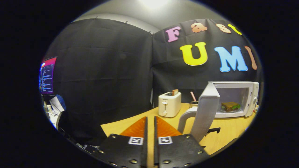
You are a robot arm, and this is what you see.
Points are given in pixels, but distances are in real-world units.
The point at (x=208, y=77) and the point at (x=189, y=90) sit about 25.9 cm from each other.
In camera coordinates, the point at (x=154, y=101) has a depth of 108.4 cm.
Measured in 3D, the distance from the point at (x=103, y=105) to the point at (x=150, y=58) is 91.4 cm.
Looking through the camera, the point at (x=189, y=90) is about 72.4 cm away.
Comparing the point at (x=130, y=45) and the point at (x=150, y=58), the smaller distance from the camera belongs to the point at (x=130, y=45).
The depth at the point at (x=103, y=105) is 64.8 cm.
The depth at the point at (x=208, y=77) is 56.4 cm.
